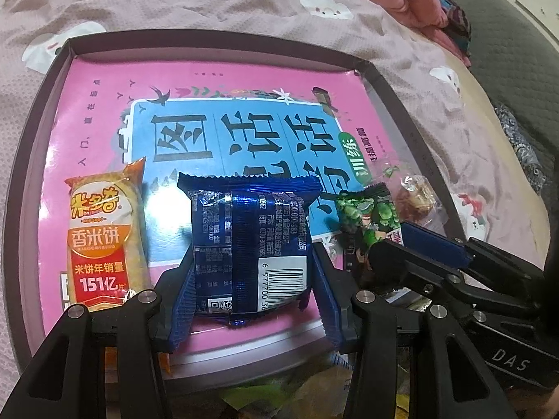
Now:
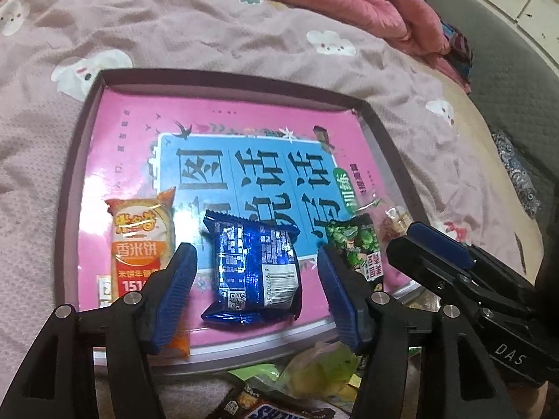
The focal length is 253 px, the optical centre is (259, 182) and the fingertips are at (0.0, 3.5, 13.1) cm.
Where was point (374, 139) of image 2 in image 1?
[380, 103]
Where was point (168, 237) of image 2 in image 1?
[134, 219]
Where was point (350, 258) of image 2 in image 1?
[367, 237]
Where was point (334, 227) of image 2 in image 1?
[346, 199]
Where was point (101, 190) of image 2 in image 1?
[63, 169]
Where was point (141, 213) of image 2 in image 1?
[100, 191]
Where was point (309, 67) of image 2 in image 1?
[304, 29]
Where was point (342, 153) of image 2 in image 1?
[347, 116]
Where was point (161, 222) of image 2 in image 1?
[126, 200]
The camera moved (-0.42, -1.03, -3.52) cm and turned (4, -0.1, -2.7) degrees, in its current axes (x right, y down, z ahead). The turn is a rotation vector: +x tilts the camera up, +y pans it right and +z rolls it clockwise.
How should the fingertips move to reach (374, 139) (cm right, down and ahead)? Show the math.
In image 1: (380, 103)
Lens distortion: too large to triangulate
Depth by eye ≈ 27.7 cm
Right of the camera ≈ 13.7 cm
Down from the camera ≈ -5.2 cm
From the fingertips = (right, down, depth) − fingertips = (13.7, -5.2, 27.7) − (0.0, 3.5, 13.1) = (13.7, -8.7, 14.6) cm
Between the fingers? no
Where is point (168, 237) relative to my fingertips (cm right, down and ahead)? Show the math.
In image 1: (134, 219)
Lens distortion: too large to triangulate
Depth by eye ≈ 13.6 cm
Right of the camera ≈ -5.2 cm
Down from the camera ≈ 3.1 cm
From the fingertips = (right, down, depth) − fingertips = (-5.2, 3.1, 13.6) − (0.0, 3.5, 13.1) = (-5.2, -0.4, 0.5) cm
Between the fingers? no
